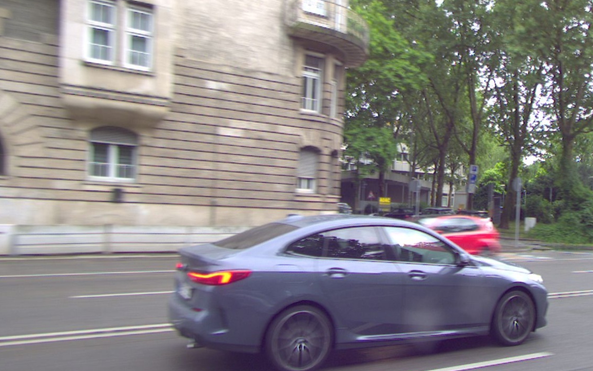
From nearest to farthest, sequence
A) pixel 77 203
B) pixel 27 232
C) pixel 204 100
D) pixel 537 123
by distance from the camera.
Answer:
pixel 27 232, pixel 77 203, pixel 204 100, pixel 537 123

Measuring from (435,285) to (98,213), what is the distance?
1469 cm

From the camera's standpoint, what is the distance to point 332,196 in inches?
841

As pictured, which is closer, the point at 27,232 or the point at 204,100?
the point at 27,232

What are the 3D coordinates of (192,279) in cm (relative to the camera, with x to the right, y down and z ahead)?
(-83, 75, 442)

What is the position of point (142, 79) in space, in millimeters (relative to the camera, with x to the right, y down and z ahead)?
(-4691, -3126, 17400)

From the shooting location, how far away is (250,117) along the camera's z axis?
1961 centimetres

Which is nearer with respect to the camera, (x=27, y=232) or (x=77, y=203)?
(x=27, y=232)

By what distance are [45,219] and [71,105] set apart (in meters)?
3.43

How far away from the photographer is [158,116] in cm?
1785

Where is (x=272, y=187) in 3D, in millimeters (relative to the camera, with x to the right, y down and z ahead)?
(-833, 62, 19920)

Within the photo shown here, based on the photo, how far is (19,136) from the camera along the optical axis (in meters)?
17.1

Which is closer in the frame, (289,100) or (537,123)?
(289,100)

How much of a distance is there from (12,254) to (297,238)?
11.6m

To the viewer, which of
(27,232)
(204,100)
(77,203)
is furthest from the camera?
(204,100)

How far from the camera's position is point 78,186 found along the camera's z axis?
17.7m

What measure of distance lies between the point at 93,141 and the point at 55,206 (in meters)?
2.40

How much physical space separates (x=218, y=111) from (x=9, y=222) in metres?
7.33

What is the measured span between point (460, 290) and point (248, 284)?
254 centimetres

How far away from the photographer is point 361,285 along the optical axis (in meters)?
4.92

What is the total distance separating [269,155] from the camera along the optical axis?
19.9 meters

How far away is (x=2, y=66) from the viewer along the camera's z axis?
55.6ft

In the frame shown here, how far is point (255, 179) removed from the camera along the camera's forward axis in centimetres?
1966
